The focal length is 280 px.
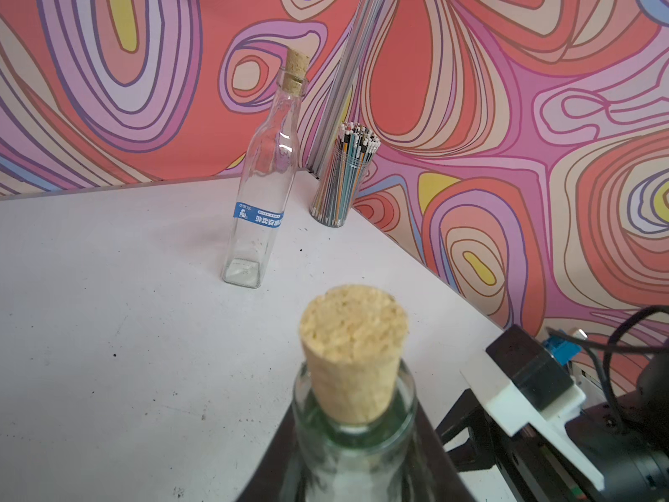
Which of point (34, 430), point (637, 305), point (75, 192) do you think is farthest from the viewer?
point (637, 305)

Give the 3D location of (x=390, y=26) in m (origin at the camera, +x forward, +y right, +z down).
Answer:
(0.623, 0.127, -0.476)

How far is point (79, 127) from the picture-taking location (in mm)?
405

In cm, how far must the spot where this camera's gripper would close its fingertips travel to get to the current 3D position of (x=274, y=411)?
23.5

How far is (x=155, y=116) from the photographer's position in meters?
0.468

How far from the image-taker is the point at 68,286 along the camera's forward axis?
314mm

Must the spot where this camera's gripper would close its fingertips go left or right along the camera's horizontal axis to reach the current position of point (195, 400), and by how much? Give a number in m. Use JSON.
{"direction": "left", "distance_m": 0.138}

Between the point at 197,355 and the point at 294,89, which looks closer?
the point at 294,89

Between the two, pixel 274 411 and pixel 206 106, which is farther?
pixel 206 106

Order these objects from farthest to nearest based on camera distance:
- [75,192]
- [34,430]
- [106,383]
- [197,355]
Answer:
1. [75,192]
2. [197,355]
3. [106,383]
4. [34,430]

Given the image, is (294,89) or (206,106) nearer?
(294,89)

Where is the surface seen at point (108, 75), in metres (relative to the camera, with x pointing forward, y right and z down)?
(0.398, -0.308, -0.225)

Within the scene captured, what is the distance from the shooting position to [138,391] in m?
0.267

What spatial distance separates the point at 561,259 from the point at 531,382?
1.711 feet

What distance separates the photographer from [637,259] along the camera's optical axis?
46.8 cm

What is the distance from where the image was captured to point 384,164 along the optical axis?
28.15 inches

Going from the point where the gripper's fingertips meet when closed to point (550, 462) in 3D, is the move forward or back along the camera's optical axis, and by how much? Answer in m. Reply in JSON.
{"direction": "forward", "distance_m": 0.081}

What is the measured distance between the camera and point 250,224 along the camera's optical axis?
1.103 ft

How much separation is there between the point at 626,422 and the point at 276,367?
30.5cm

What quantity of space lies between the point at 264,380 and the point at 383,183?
55.0 centimetres

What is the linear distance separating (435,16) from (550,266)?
539 mm

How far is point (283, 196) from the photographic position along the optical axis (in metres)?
0.324

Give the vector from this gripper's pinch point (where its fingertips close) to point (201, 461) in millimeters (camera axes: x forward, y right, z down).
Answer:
(150, -117, 117)

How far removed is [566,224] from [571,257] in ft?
0.206

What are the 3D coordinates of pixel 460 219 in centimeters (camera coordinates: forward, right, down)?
(63.4, 29.2, -6.9)

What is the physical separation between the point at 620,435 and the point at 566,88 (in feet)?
1.743

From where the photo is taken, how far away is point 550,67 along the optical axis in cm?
47.6
